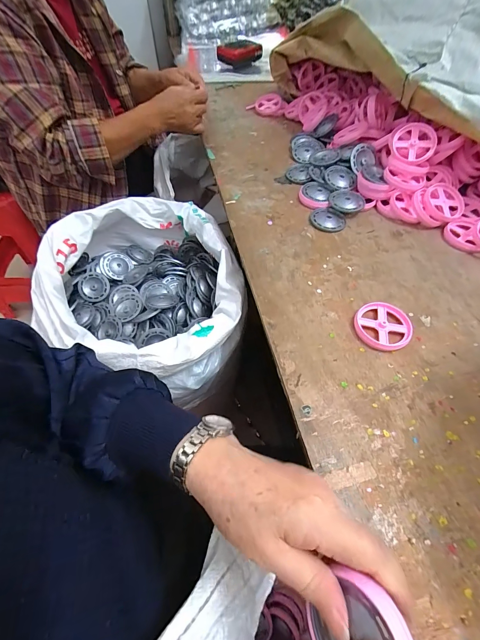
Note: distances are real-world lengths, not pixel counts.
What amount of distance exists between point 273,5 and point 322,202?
1.03 metres

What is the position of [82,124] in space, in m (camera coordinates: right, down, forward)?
(-0.287, -0.355, 0.538)

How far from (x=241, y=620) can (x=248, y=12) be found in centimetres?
151.5

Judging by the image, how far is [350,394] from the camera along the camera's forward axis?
315 millimetres

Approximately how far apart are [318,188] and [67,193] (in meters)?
0.55

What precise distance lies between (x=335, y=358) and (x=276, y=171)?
1.306 feet

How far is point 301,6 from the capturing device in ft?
3.64

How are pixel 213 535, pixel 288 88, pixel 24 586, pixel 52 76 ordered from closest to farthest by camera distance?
pixel 24 586, pixel 213 535, pixel 52 76, pixel 288 88

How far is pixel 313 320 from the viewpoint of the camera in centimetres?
36.9

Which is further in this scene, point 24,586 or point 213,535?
point 213,535

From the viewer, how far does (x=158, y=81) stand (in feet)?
2.23

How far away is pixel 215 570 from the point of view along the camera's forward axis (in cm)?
28.7

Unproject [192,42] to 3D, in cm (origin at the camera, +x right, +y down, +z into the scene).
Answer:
(-16.4, -95.0, 101.1)

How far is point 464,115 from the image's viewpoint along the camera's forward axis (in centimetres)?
43.4

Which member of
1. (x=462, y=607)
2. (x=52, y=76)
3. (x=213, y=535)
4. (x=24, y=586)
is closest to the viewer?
(x=24, y=586)

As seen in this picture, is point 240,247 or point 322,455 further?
point 240,247

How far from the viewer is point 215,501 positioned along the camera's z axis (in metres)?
0.20

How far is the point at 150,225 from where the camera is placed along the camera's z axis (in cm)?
63.1

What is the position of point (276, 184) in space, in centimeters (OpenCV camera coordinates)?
(6.8, -25.1, 54.6)

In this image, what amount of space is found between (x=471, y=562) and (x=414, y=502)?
0.168 ft

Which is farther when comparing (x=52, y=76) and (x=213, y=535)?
(x=52, y=76)

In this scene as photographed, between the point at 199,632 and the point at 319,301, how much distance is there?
1.147ft

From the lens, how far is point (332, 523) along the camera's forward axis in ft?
0.56
